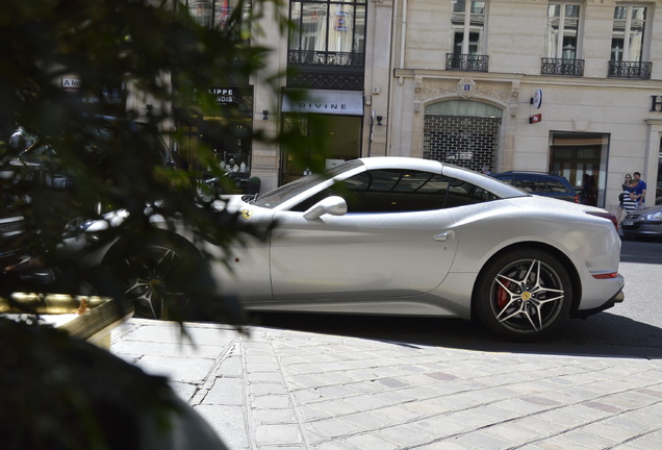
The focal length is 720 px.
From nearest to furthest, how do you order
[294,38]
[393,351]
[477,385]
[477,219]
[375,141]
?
[294,38]
[477,385]
[393,351]
[477,219]
[375,141]

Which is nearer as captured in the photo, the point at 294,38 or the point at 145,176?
the point at 145,176

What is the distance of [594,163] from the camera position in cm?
2664

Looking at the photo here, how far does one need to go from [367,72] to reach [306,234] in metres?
20.9

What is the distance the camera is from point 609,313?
7.52 metres

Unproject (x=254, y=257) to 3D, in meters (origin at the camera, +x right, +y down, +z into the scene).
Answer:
(-0.13, 0.06, 1.21)

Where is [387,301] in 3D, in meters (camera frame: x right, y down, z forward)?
(0.46, 0.62, 5.84)

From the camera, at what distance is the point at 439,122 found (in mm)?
26250

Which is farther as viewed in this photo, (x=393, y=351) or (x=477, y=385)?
(x=393, y=351)

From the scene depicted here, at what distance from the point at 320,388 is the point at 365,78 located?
22940 mm

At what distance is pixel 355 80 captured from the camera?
84.9 feet

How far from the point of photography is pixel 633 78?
26.2 metres

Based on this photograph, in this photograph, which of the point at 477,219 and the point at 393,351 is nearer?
the point at 393,351

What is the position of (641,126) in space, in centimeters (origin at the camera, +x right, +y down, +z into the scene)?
(1148, -364, 2644)

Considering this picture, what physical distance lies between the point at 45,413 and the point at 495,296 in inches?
211

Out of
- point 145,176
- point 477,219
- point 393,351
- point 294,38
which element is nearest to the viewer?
point 145,176

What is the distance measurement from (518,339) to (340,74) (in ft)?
68.3

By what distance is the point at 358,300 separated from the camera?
5.84 m

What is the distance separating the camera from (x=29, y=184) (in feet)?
3.43

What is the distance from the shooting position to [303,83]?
1.01 metres

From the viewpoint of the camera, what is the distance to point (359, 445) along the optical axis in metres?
3.00

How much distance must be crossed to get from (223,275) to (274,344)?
376 cm

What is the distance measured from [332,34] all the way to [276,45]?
84.2 feet
